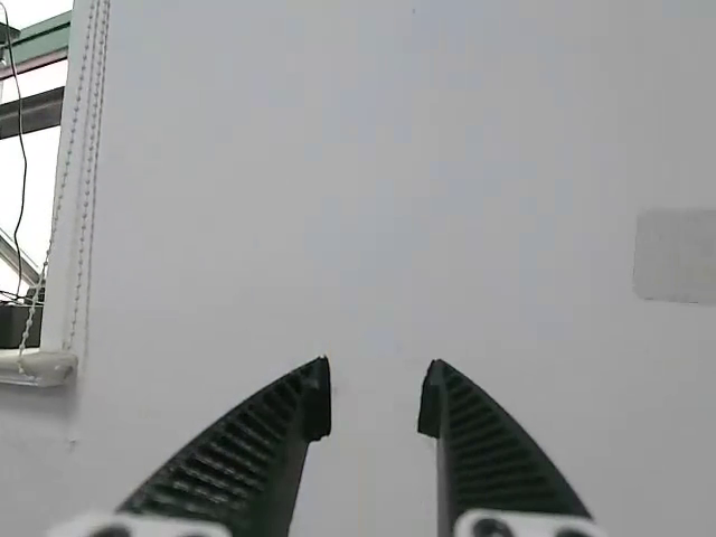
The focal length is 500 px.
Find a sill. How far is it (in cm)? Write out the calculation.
Position in the image: (40, 368)
Opposite edges: (36, 387), (39, 349)
Size in pixels = √((39 − 36)² + (387 − 349)²) = 38 px
Physical size ≈ 3.9 cm
Distance from the camera = focal length × physical size / size in pixels = 500 × 3.9 / 38 = 51.3 cm
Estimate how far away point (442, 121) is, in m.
0.374
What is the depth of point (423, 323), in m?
0.369
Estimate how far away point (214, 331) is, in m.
0.447
